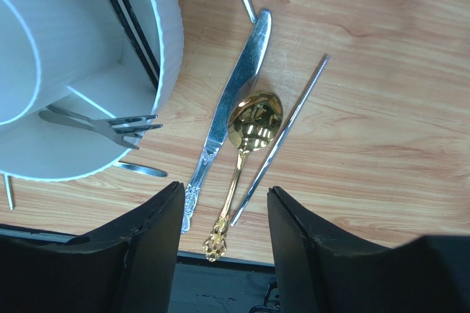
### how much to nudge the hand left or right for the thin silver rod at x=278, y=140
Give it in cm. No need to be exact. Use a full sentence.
The left/right displacement of the thin silver rod at x=278, y=140 relative to the tool tip is 5 centimetres to the right.

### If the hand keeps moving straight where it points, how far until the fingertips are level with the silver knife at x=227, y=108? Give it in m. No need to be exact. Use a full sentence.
The remaining forward travel before the fingers are even with the silver knife at x=227, y=108 is 0.10 metres.

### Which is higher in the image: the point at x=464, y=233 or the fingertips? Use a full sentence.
In the image, the fingertips appear higher than the point at x=464, y=233.

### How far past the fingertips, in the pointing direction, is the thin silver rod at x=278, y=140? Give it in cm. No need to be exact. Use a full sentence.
The forward offset of the thin silver rod at x=278, y=140 from the gripper's fingertips along the approach axis is 9 centimetres.

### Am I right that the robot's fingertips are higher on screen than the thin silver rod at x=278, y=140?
No.

